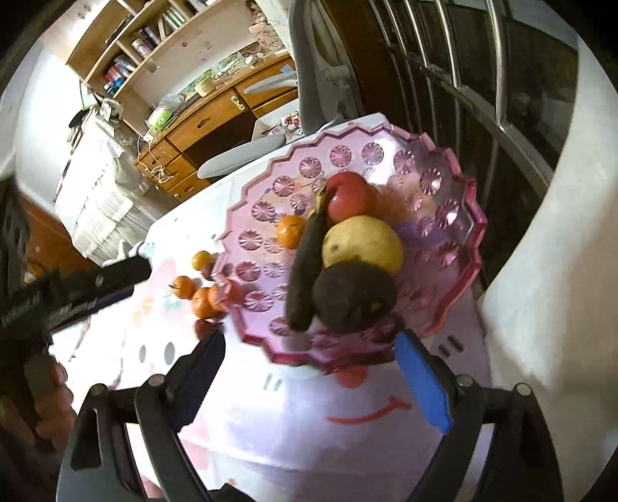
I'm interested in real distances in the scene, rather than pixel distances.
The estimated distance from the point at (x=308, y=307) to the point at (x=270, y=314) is 5.7 centimetres.
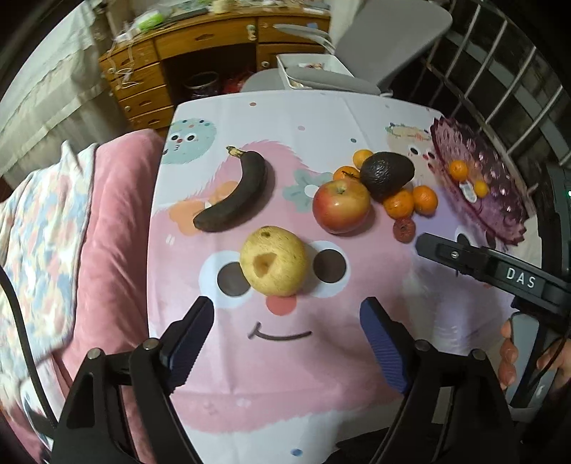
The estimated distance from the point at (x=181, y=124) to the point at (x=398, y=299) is 45.3 centimetres.
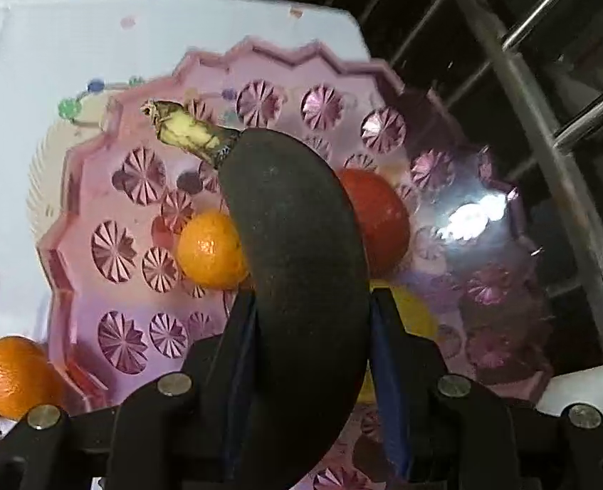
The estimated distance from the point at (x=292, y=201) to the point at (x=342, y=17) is 34.7 centimetres.
